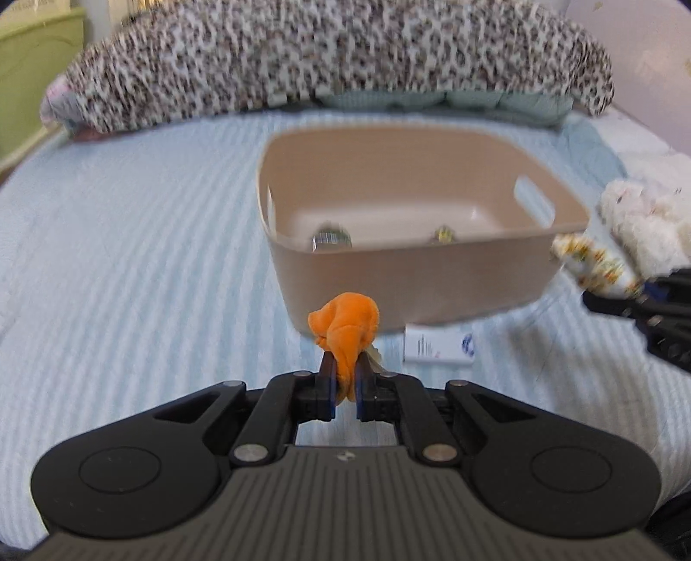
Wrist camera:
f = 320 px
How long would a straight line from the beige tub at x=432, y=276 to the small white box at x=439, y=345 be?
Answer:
I'd say 6.9 cm.
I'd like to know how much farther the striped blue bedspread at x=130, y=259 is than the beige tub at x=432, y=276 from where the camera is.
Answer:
The striped blue bedspread at x=130, y=259 sits 10.1 cm further back.
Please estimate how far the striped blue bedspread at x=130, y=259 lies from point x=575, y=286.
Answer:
Around 53.6 cm.
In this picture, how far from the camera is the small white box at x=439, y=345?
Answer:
Roughly 25.5 cm from the viewpoint.
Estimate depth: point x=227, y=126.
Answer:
Its depth is about 57.1 cm.
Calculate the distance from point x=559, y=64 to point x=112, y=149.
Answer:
Best guess: 105.6 cm.
